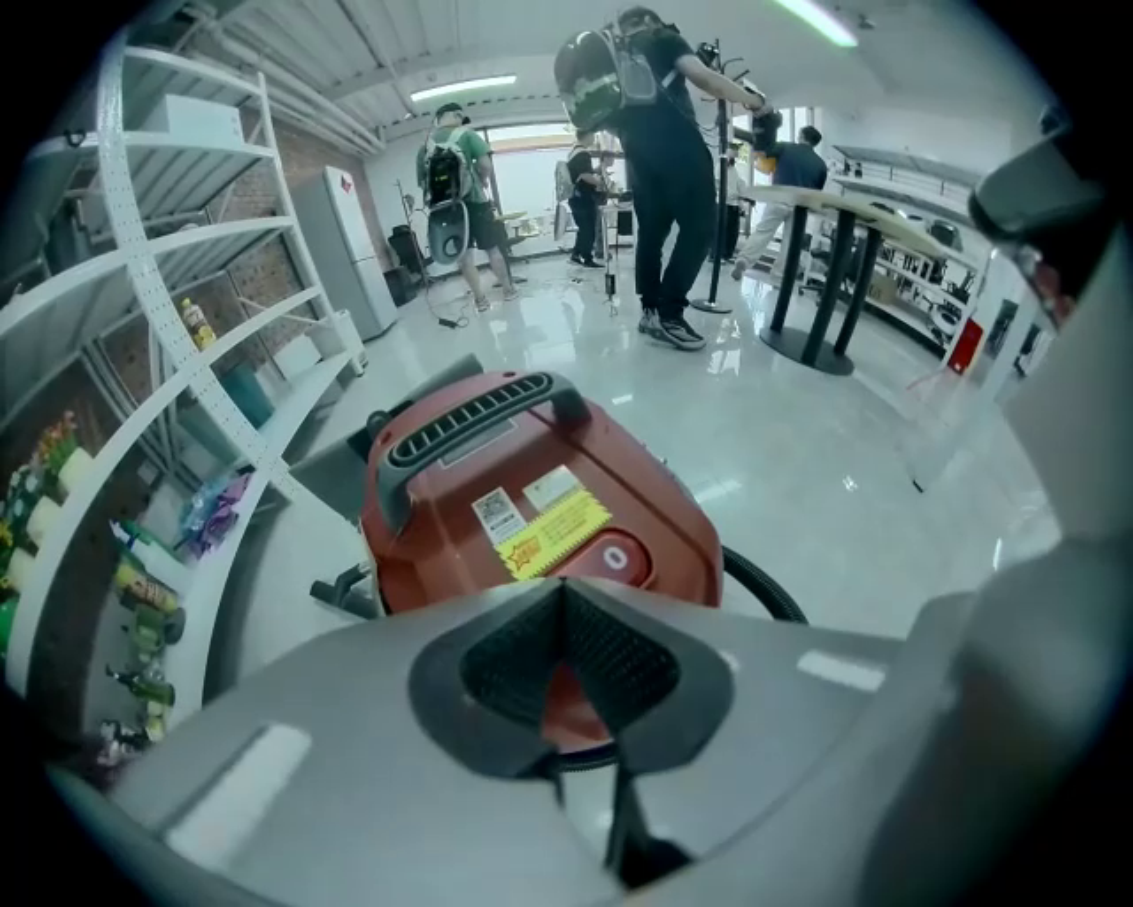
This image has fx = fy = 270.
From the viewpoint of this photo, the yellow label @ (x=553, y=534) is 136 mm away.
The true length of the yellow label @ (x=553, y=534), not its pixel size, is 59 mm.
To grasp the yellow label @ (x=553, y=534), the gripper must open about 26 mm.
